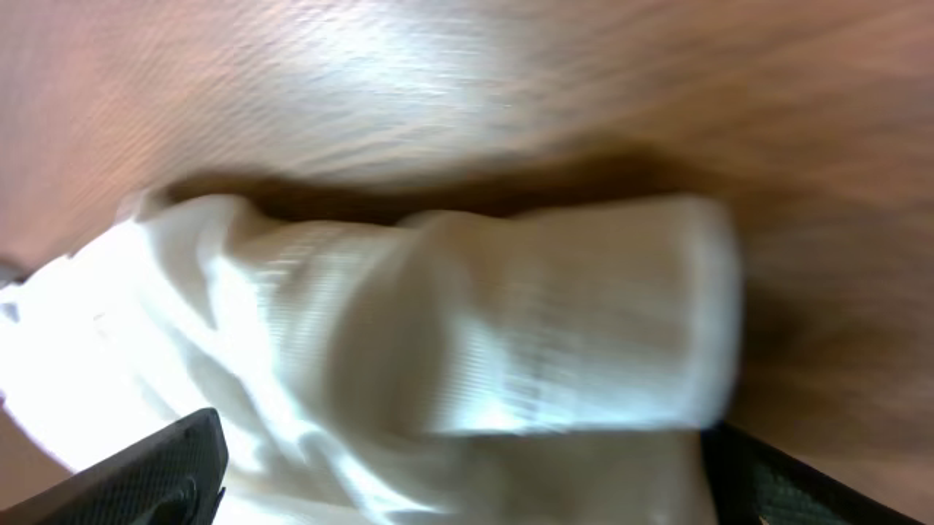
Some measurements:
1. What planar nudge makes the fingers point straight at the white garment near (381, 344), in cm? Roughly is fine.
Left by 2 centimetres, then up by 2 centimetres.
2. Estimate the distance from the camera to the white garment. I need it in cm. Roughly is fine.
Roughly 9 centimetres.
